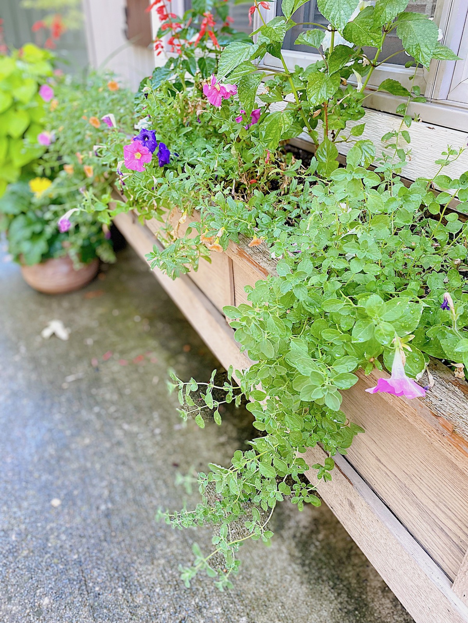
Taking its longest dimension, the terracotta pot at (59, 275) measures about 29.4 cm.
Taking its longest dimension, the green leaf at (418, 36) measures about 8.6 cm.
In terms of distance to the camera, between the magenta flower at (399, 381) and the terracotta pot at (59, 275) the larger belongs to the terracotta pot.
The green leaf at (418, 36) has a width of 5.7 cm.
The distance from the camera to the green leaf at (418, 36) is 89.7 cm.
